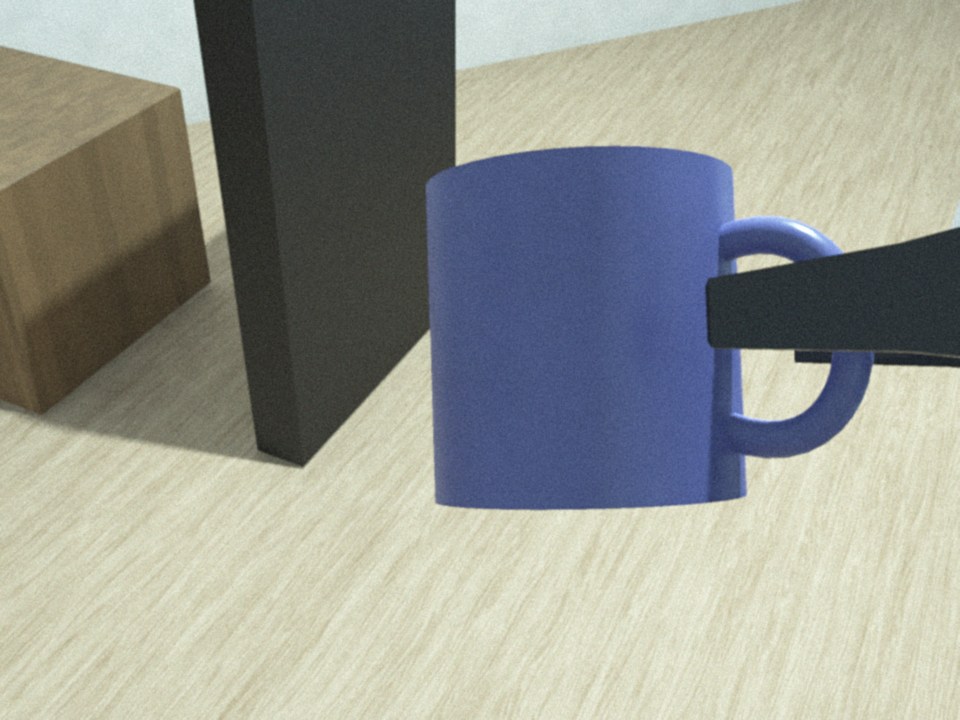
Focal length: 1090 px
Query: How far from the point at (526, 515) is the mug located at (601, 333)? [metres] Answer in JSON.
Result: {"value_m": 1.21}
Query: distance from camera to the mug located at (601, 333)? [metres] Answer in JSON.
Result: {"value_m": 0.27}
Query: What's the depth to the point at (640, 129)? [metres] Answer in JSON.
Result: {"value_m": 2.42}
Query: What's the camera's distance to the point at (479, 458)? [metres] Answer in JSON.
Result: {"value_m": 0.28}
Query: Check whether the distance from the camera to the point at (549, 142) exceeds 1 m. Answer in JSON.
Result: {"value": true}
